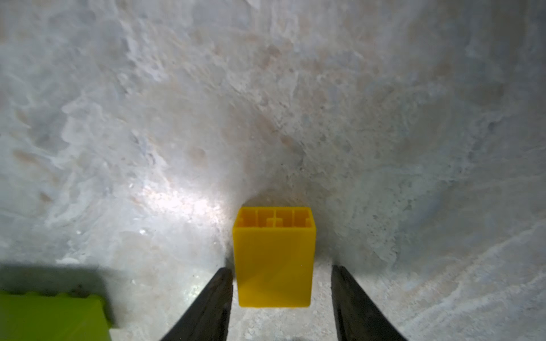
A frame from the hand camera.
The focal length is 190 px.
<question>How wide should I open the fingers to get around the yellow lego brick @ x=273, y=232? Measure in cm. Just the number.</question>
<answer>3.2</answer>
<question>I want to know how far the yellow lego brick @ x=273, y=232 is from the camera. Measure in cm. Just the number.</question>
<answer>7.5</answer>
